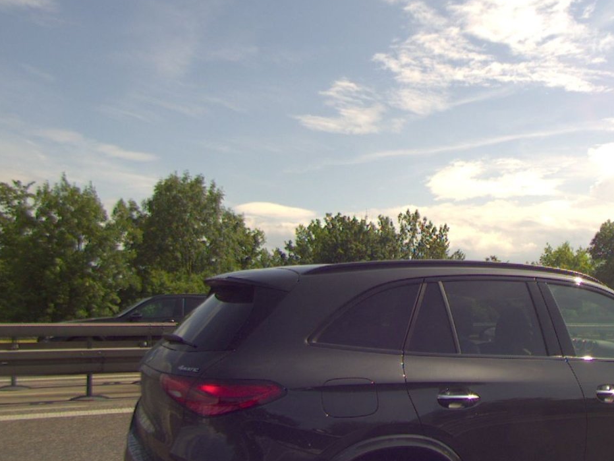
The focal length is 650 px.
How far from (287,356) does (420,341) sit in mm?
1532

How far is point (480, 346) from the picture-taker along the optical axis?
3.08m

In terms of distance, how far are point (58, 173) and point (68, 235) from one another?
3.20m

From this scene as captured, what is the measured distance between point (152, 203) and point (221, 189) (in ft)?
13.1

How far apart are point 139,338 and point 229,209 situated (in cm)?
3917

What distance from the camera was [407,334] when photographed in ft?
14.1

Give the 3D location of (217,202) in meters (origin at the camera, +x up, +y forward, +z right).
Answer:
(1.54, 40.37, -5.14)

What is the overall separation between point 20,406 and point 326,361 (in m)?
7.19

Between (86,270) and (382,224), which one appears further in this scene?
(382,224)

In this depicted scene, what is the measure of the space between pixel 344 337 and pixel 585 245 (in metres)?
51.5

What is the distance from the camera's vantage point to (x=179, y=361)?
268cm

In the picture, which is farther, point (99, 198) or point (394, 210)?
point (394, 210)

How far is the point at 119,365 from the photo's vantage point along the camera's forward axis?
258 centimetres

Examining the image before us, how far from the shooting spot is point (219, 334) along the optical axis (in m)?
2.69

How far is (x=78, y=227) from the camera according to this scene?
33.7 m

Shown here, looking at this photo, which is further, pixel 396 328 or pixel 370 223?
pixel 370 223

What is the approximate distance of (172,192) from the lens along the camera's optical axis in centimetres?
3905

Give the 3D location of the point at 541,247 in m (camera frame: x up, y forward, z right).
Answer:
(-1.43, 59.97, 22.60)

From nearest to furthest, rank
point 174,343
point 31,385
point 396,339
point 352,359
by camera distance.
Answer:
point 174,343 < point 352,359 < point 396,339 < point 31,385

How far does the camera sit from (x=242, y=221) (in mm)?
50395

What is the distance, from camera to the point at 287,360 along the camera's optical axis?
8.67 feet

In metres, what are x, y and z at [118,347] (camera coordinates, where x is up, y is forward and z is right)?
(-0.46, 2.73, -0.73)

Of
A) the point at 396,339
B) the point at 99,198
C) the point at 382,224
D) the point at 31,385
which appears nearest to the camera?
the point at 396,339
